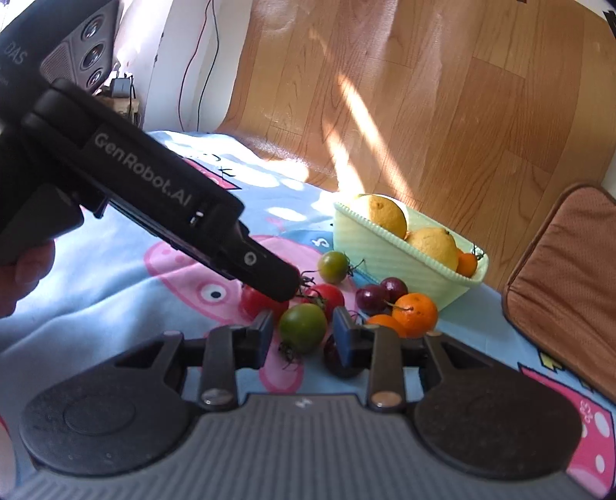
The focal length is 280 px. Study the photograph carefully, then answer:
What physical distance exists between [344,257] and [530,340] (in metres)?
0.260

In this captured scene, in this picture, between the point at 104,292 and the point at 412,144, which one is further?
the point at 412,144

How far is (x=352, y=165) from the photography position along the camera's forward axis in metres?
0.505

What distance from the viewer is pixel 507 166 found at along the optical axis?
0.339m

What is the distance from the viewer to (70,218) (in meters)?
0.096

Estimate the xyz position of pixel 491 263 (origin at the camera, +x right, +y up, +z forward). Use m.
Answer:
(0.312, -0.027, 0.395)

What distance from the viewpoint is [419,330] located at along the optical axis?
195 millimetres

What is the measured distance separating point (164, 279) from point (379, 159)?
40.5cm

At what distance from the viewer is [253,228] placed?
0.968 ft

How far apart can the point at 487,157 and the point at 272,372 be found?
1.369ft

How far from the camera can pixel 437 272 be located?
0.216 m

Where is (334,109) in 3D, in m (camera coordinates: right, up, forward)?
(0.063, 0.255, 0.491)

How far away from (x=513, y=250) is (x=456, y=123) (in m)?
0.221

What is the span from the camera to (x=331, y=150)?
52.2 cm

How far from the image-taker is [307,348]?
163mm

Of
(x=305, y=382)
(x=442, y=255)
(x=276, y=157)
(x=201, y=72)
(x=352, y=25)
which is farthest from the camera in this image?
(x=201, y=72)

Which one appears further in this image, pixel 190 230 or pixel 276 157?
pixel 276 157

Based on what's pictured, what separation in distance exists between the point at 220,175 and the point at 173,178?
1.205 ft

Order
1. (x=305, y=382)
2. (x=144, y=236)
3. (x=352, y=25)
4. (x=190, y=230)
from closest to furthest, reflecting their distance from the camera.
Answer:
(x=190, y=230) < (x=305, y=382) < (x=144, y=236) < (x=352, y=25)

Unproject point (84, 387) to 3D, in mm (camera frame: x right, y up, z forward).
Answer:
(-50, -33, 47)

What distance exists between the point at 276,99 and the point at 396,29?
0.293m

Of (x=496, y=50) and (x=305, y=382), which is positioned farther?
(x=496, y=50)

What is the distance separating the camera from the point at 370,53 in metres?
0.411
